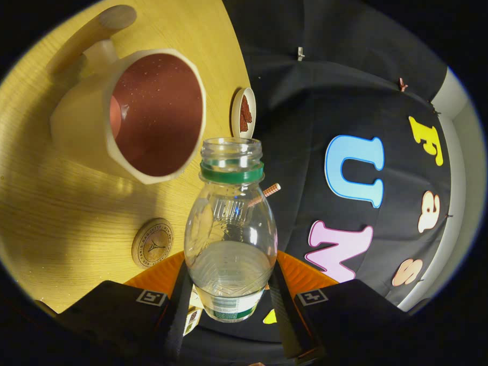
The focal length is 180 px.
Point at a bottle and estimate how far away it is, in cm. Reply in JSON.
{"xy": [231, 236], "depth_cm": 8.9}
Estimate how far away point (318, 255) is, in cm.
53.1
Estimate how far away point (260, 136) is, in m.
0.674
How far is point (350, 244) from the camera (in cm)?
50.9
